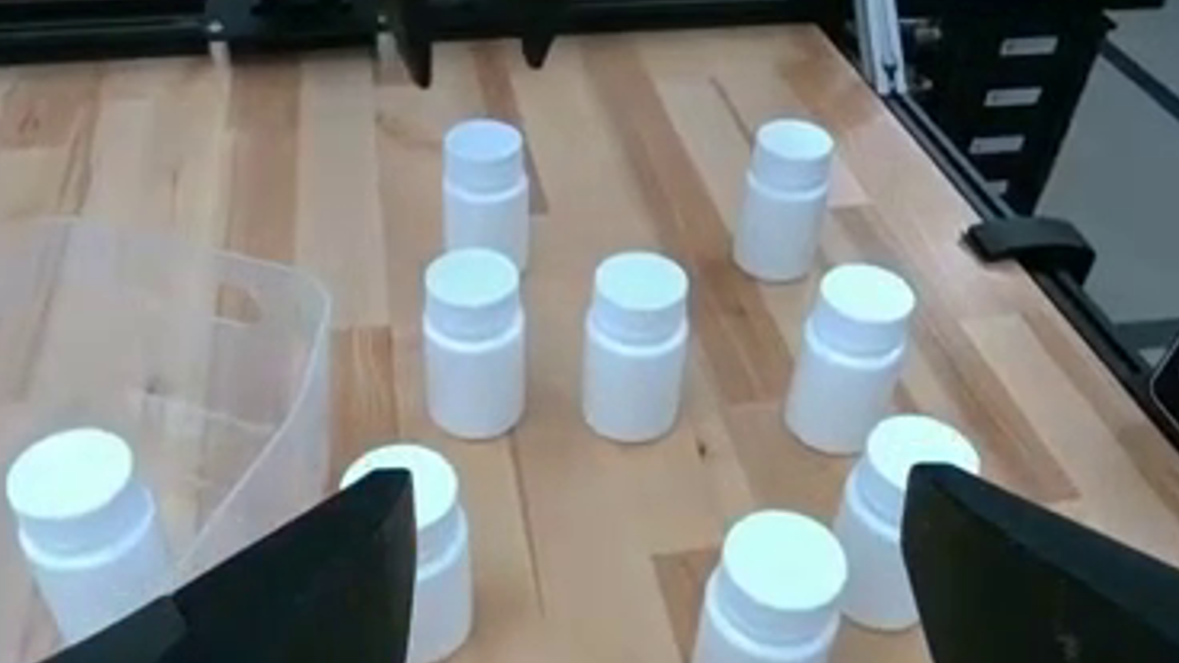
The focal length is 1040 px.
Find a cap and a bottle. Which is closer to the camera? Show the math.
Cap: at (639, 280), depth: about 39.6 cm
Bottle: at (780, 578), depth: about 29.2 cm
Comparison: 29.2 < 39.6
Closer to the camera: bottle
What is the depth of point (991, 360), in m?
0.473
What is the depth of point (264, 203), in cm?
55.6
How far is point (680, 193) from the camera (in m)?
0.576
